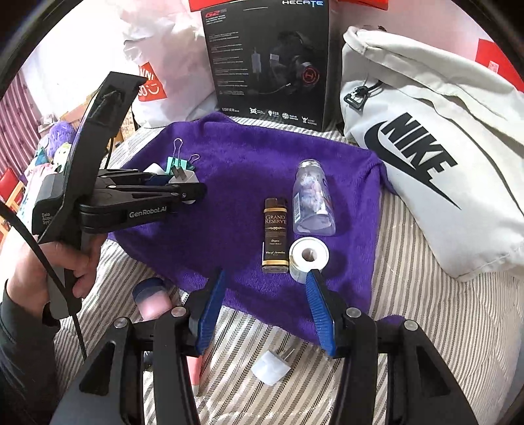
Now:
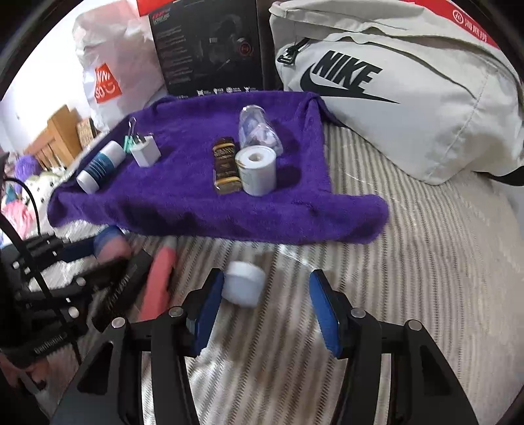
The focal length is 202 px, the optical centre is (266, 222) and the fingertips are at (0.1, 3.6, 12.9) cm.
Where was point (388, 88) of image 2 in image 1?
[455, 187]
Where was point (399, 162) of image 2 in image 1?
[438, 257]
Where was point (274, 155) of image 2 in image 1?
[327, 255]
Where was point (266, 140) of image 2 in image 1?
[319, 211]
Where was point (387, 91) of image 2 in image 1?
[454, 190]
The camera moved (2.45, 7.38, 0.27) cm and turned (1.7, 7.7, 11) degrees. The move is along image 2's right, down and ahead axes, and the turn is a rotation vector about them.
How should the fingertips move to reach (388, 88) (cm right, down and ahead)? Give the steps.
In image 1: (455, 187)
Lens distortion: too large to triangulate
Estimated depth ≈ 13.5 cm
Right of the camera ≈ 11.8 cm
Down from the camera ≈ -12.9 cm
Offset = (right, down, depth) - fingertips = (11.8, -12.9, 13.5) - (0.1, 3.6, 12.9) = (11.7, -16.5, 0.6) cm
If I closed now, would that point be between the fingertips? no
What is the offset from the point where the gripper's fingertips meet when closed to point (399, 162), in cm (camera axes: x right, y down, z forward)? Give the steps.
In image 1: (438, 257)
Lens distortion: too large to triangulate
Estimated depth ≈ 17.8 cm
Right of the camera ≈ 14.5 cm
Down from the camera ≈ -6.5 cm
Offset = (right, down, depth) - fingertips = (14.5, -6.5, 17.8) - (0.1, 3.6, 12.9) = (14.4, -10.1, 4.9) cm
If I closed now, would that point be between the fingertips? no
